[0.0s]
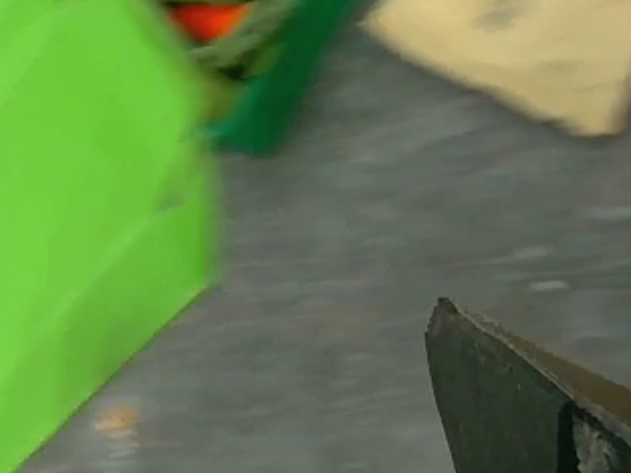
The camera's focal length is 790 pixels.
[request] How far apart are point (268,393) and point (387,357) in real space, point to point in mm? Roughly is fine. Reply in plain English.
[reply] The real-world distance between point (268,393) and point (387,357) is approximately 91 mm.
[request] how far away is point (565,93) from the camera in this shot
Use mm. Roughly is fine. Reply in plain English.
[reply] Point (565,93) lies at roughly 491 mm from the camera.
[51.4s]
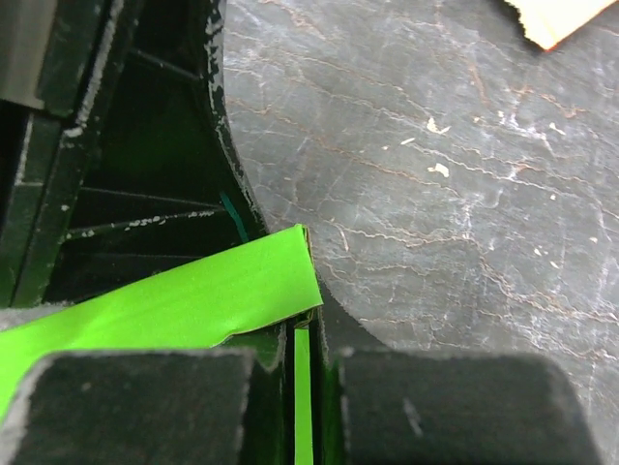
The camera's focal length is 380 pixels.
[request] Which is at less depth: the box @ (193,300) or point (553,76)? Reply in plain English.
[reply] The box @ (193,300) and point (553,76) differ in depth, and the closer of them is the box @ (193,300).
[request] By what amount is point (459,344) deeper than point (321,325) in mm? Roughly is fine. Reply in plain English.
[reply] How much farther point (459,344) is than point (321,325) from the camera: 85 mm.
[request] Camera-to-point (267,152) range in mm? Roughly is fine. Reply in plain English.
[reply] The depth of point (267,152) is 187 mm.
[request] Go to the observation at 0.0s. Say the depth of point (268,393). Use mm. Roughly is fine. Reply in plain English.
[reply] The distance between the lens and point (268,393) is 541 mm.
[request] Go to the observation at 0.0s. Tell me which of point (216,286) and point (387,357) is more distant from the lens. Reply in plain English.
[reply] Of point (216,286) and point (387,357), the more remote from the camera is point (216,286).
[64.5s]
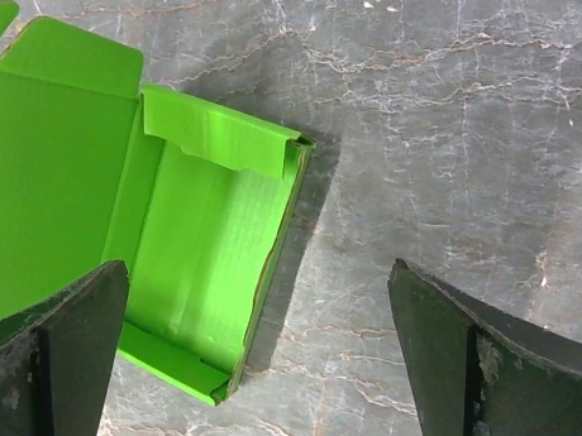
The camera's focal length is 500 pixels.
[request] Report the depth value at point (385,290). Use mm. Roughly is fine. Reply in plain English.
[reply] In this image, the depth of point (385,290) is roughly 216 mm.
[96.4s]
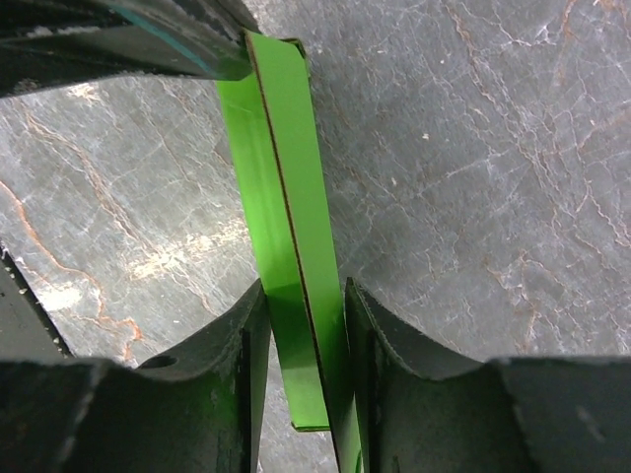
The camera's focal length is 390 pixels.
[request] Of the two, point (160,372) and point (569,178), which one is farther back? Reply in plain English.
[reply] Of point (160,372) and point (569,178), the more distant from the viewpoint is point (569,178).
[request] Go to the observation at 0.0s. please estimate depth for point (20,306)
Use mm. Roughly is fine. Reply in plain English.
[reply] The camera is separated from point (20,306) by 187 mm.
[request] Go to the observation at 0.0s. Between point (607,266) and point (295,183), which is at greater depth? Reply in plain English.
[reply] Looking at point (607,266) and point (295,183), the one further back is point (295,183).
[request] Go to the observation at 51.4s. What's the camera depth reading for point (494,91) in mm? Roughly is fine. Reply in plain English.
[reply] The distance between the lens and point (494,91) is 211 mm.
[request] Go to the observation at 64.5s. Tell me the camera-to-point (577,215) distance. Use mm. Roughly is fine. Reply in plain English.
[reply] The estimated depth of point (577,215) from the camera is 190 mm.
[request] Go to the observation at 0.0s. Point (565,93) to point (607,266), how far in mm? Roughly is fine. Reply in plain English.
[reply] Measured point to point, point (565,93) and point (607,266) are 109 mm apart.
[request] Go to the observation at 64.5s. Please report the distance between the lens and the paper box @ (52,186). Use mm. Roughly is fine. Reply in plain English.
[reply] Measured from the camera, the paper box @ (52,186) is 187 mm away.
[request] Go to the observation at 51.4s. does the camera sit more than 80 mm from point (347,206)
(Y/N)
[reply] Y.
